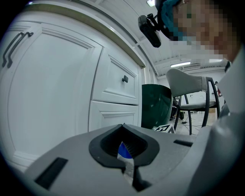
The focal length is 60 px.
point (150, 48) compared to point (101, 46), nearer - point (101, 46)
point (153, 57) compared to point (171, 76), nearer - point (171, 76)
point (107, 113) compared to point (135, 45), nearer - point (107, 113)
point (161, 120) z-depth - 67.5 cm
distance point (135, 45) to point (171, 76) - 234.0 cm
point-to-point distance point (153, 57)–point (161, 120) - 331.1 cm
